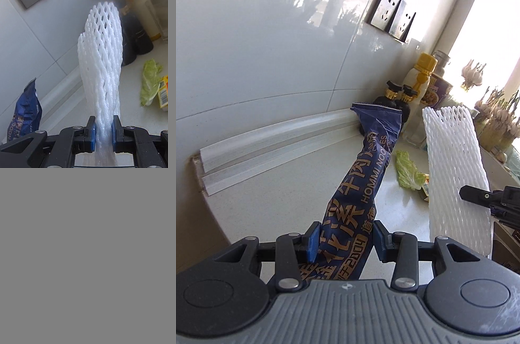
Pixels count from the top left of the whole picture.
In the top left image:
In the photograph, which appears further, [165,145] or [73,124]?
[73,124]

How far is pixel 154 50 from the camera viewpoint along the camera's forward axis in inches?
15.82

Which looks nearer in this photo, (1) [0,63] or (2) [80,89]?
(1) [0,63]

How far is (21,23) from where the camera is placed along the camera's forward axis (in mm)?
351

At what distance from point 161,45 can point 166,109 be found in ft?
0.702

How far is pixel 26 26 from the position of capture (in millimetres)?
357

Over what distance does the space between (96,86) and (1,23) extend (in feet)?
1.009

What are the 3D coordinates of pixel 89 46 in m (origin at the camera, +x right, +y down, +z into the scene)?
(0.004, -0.030, 0.136)

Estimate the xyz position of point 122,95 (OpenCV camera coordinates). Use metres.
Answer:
(0.081, 0.025, 0.356)

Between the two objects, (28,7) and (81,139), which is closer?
(81,139)

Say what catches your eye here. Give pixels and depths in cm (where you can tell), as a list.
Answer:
- white foam fruit net (102, 62)
- cabbage leaf (149, 82): 31.7 cm
- blue wrapper (25, 111): 24.2 cm

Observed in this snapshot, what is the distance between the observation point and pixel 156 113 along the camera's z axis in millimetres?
272

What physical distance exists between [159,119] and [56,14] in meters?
0.314

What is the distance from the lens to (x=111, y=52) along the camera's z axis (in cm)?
13.2

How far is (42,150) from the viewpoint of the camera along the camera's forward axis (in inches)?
3.14

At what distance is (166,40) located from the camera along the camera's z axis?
15.33 inches

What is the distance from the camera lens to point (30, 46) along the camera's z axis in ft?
1.229

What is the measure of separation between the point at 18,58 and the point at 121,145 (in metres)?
0.340
